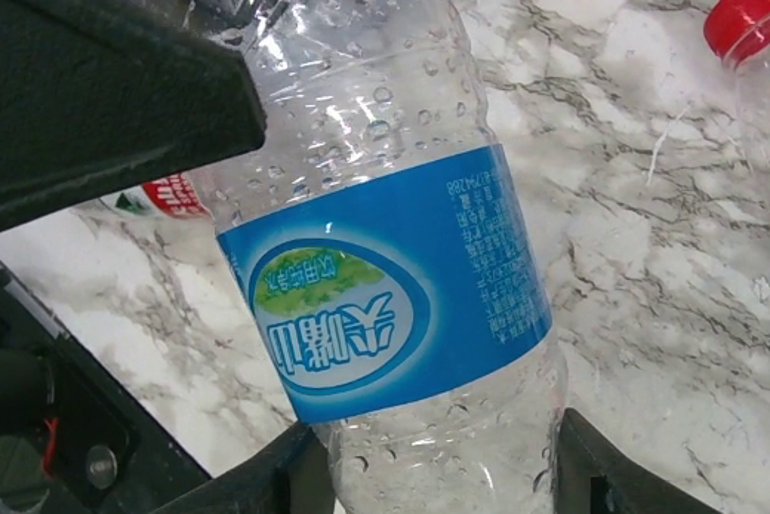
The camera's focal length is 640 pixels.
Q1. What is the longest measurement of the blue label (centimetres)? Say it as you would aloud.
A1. Five centimetres

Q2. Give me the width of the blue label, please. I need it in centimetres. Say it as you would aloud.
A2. Four centimetres

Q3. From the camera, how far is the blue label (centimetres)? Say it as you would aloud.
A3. Eleven centimetres

